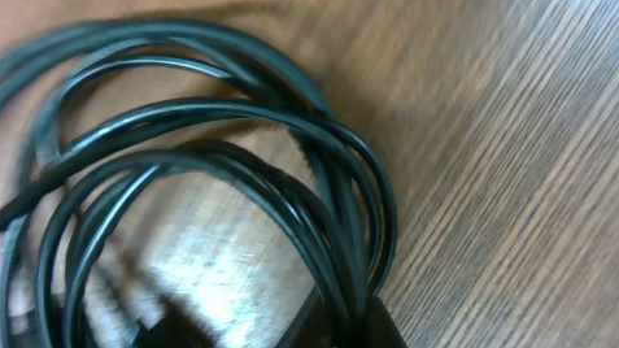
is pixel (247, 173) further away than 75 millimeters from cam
yes
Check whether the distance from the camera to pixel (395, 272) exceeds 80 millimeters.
yes
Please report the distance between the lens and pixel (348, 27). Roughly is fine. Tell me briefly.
Roughly 112 millimeters.
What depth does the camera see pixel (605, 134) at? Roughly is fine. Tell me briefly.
Around 106 millimeters.
